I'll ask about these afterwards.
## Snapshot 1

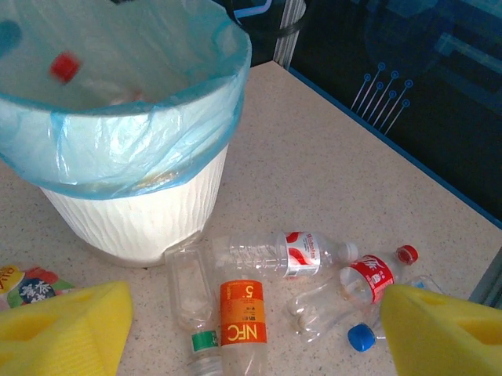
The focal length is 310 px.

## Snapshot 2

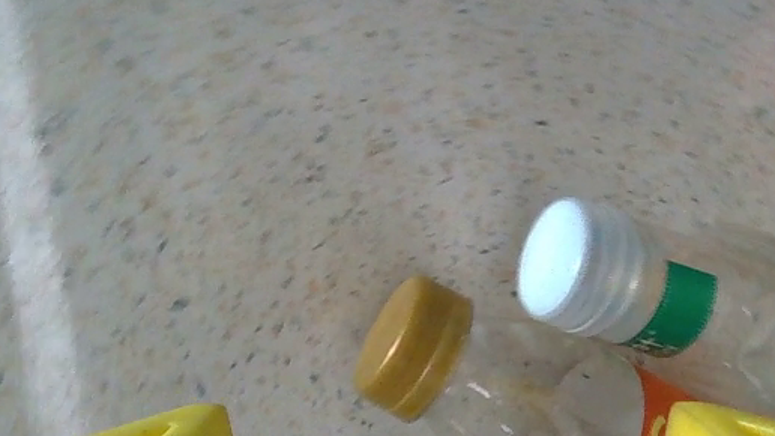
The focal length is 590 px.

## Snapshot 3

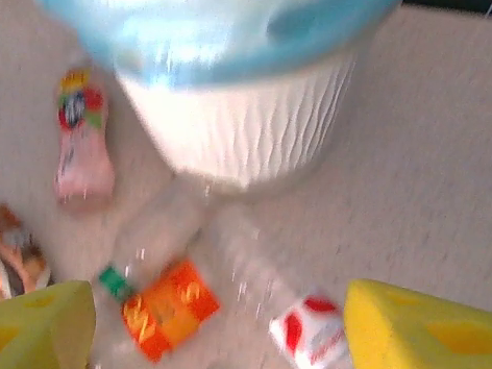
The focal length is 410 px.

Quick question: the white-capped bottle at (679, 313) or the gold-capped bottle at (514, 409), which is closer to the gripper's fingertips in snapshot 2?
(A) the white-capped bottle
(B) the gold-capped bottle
(B) the gold-capped bottle

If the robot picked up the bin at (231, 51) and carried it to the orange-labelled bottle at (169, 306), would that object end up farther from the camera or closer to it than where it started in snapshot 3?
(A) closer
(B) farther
(B) farther

